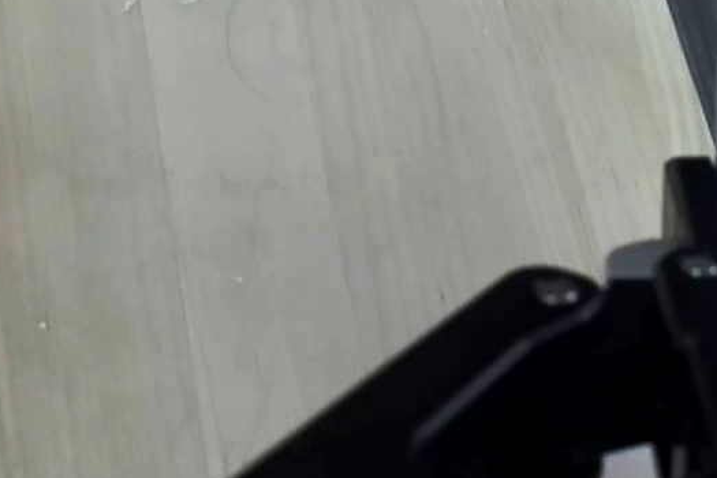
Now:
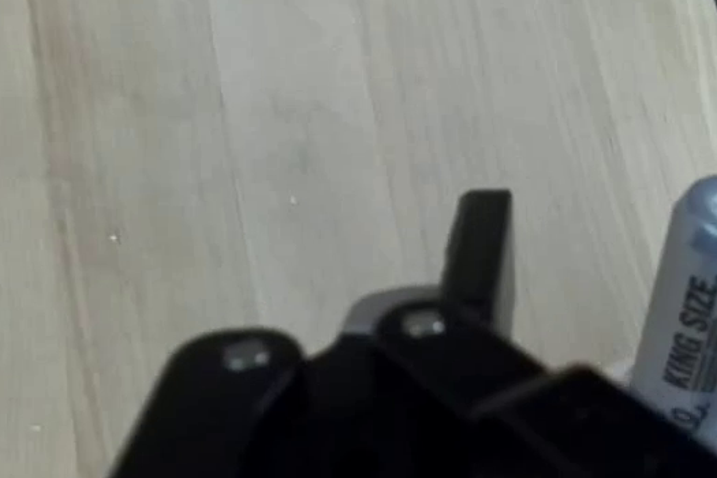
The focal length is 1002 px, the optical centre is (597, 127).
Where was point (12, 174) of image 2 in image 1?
out of view
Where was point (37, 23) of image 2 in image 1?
out of view
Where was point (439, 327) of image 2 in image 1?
on the gripper
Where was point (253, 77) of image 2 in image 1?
[198, 151]
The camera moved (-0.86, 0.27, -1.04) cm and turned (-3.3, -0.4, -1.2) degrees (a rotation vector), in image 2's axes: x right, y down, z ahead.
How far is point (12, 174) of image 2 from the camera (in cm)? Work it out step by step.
Same point in image 1: out of view, so can't triangulate
Depth ≈ 22.9 cm
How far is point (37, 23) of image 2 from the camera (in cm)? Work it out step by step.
Same point in image 1: out of view, so can't triangulate
Depth ≈ 24.5 cm
